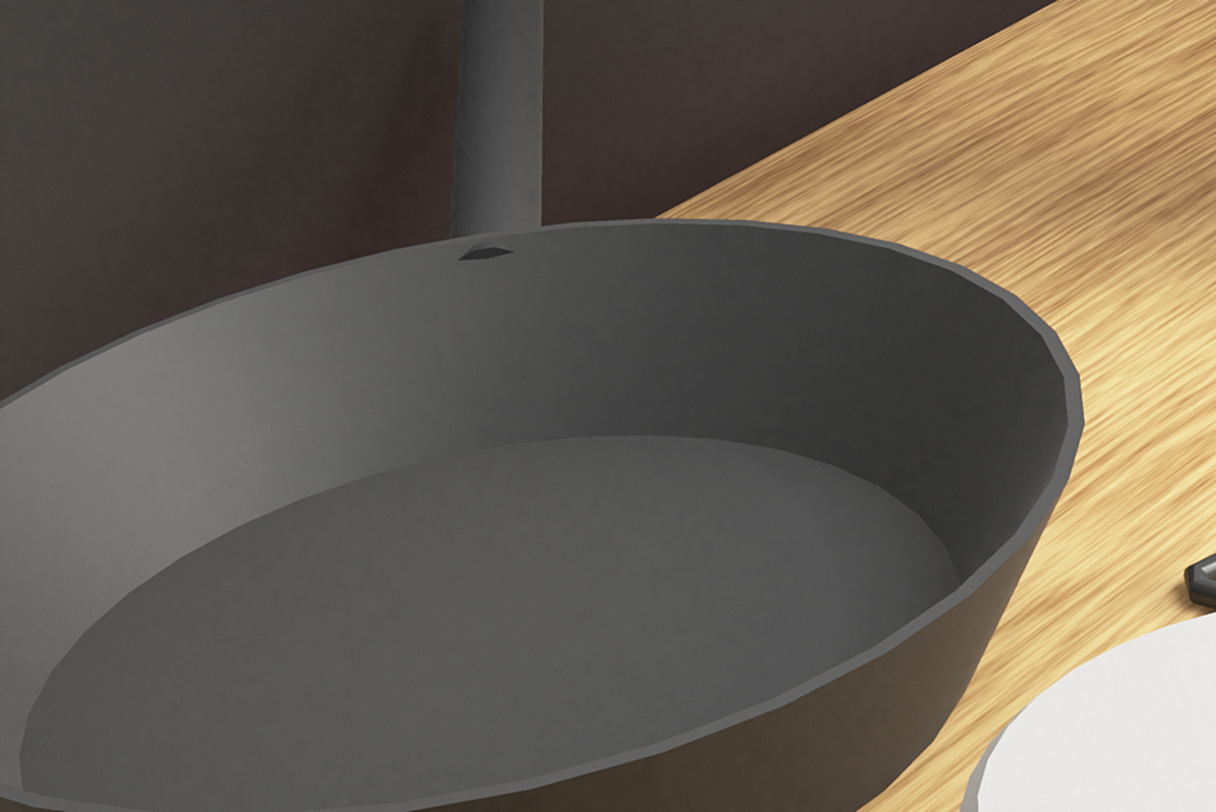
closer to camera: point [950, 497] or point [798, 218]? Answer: Point [950, 497].
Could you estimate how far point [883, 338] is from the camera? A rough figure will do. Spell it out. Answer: Sixty centimetres.
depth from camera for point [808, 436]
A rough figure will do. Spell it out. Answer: Sixty-one centimetres.
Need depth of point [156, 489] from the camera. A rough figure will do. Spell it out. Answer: Sixty-two centimetres.
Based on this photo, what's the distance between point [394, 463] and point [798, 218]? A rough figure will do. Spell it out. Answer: Sixteen centimetres.
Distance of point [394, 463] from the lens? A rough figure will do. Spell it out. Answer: Sixty-four centimetres.
